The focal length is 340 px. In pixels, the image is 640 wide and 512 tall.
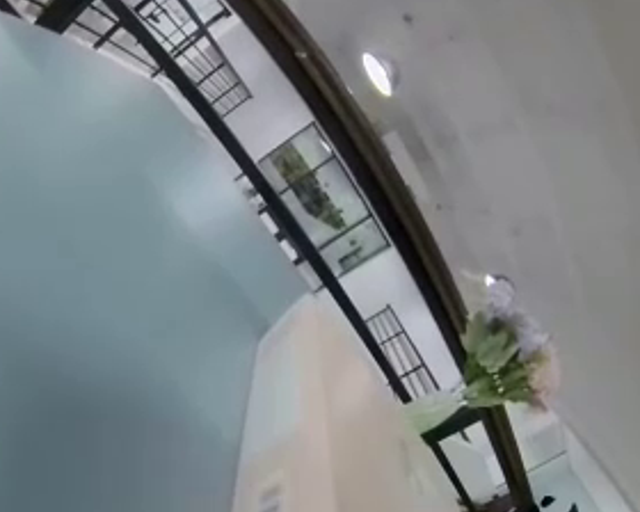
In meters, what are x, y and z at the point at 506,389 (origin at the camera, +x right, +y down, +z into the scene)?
(0.287, 0.185, 0.460)

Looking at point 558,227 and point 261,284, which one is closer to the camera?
point 261,284

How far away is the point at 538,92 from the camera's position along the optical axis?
329.8cm

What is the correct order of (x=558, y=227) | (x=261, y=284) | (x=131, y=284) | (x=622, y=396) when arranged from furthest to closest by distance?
1. (x=558, y=227)
2. (x=622, y=396)
3. (x=261, y=284)
4. (x=131, y=284)

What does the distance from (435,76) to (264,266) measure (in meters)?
5.044

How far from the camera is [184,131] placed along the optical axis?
0.516 meters

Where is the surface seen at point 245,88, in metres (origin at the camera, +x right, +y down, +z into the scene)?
(-1.196, -2.893, 5.922)

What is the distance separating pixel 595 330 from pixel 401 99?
4335 millimetres

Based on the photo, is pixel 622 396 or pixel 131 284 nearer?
pixel 131 284

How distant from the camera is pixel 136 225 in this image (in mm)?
209

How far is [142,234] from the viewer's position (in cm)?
20.9

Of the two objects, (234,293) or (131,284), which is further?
(234,293)

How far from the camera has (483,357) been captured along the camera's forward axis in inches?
18.83

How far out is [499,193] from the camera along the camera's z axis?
479.1cm

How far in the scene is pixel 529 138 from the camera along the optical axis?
3.780 m

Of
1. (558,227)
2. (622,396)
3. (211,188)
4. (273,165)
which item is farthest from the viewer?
(273,165)

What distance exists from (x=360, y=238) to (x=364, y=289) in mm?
952

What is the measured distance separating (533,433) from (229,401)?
17.479 feet

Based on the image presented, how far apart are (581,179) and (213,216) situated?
13.739ft

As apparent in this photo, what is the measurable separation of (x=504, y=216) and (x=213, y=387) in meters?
5.527

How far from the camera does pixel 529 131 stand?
3727 mm

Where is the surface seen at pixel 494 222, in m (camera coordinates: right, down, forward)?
(2.656, -0.618, 5.221)

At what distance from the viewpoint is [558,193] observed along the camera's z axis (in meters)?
3.737
